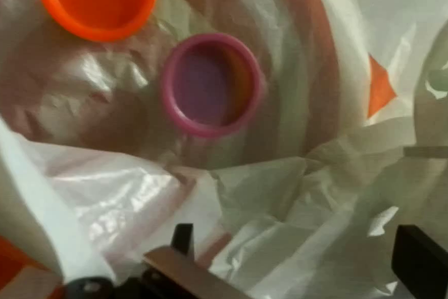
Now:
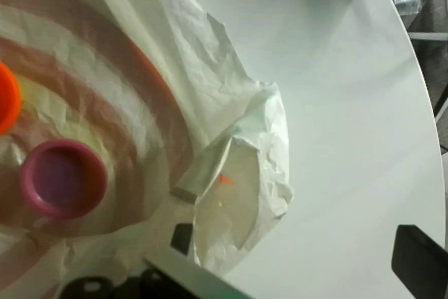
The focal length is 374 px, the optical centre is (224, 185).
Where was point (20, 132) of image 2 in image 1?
[139, 47]
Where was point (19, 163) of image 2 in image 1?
[142, 84]
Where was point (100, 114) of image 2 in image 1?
[229, 16]
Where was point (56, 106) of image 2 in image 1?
[179, 12]
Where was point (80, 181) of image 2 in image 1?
[226, 90]
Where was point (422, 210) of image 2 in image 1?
out of view
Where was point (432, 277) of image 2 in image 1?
on the gripper
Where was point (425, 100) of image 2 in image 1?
out of view
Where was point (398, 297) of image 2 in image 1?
out of view
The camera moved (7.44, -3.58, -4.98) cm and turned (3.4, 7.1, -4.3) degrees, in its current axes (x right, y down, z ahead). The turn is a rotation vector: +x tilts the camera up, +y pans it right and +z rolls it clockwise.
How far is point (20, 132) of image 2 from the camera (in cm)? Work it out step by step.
Match in image 1: (139, 47)
Lens distortion: small
Without the rotation = (139, 47) rotated by (-3.4, -7.1, 4.3) degrees = (101, 60)
Parallax in x = 101 - 20 = 81 px
Pixels from centre = 101 - 224 = -123 px
Depth = (focal length * move right - pixels from centre * move ahead) / parallax = (374 * 7.44 - (-123) * (-4.98)) / 81 = (2782.56 - 612.54) / 81 = 2170.02 / 81 = 26.8 cm
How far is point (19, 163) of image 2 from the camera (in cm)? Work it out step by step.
Match in image 1: (142, 84)
Lens distortion: small
Without the rotation = (142, 84) rotated by (-3.4, -7.1, 4.3) degrees = (101, 97)
Parallax in x = 101 - 19 = 82 px
Pixels from centre = 101 - 224 = -123 px
Depth = (focal length * move right - pixels from centre * move ahead) / parallax = (374 * 7.44 - (-123) * (-4.98)) / 82 = (2782.56 - 612.54) / 82 = 2170.02 / 82 = 26.5 cm
